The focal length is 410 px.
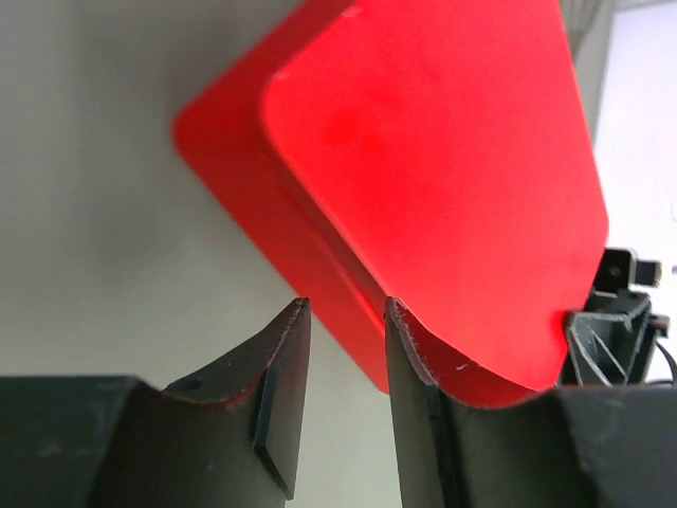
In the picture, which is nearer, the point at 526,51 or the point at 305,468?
the point at 526,51

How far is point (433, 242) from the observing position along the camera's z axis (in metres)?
0.178

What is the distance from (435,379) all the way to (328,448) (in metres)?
0.230

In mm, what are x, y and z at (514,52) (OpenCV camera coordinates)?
(85, -100, 203)

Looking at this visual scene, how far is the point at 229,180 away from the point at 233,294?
63 mm

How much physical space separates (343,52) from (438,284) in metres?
0.103

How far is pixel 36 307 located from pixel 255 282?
0.298 feet

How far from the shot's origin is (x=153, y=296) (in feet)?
0.559

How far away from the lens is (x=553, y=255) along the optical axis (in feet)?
0.860

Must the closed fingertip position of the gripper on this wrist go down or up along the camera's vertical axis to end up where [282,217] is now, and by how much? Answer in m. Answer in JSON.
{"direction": "up", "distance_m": 0.033}

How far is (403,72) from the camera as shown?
0.154 m

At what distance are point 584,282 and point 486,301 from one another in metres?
0.136

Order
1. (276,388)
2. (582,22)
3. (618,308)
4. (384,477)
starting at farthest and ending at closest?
(582,22), (384,477), (618,308), (276,388)

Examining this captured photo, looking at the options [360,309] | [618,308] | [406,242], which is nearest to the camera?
[406,242]

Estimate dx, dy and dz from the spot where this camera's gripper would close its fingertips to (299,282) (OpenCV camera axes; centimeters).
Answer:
(-2.3, -0.5, 6.1)

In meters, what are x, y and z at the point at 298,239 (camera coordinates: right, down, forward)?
(-0.018, -0.006, 0.167)

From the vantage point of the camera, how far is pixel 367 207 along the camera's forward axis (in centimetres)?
14.9

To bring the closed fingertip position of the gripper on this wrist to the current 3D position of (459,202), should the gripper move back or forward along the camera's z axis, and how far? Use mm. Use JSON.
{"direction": "forward", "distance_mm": 39}

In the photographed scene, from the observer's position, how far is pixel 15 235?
5.21 inches

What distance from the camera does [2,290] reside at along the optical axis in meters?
0.133

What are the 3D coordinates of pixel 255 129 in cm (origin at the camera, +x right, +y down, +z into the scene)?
(-2.6, -3.7, 12.3)

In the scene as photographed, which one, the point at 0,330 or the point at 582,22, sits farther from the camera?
the point at 582,22

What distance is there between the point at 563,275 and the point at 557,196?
5.6cm

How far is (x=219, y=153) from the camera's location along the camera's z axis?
0.146 meters

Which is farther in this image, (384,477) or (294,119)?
(384,477)

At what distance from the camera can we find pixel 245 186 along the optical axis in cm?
15.5

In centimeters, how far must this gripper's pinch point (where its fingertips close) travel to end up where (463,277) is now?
7.5
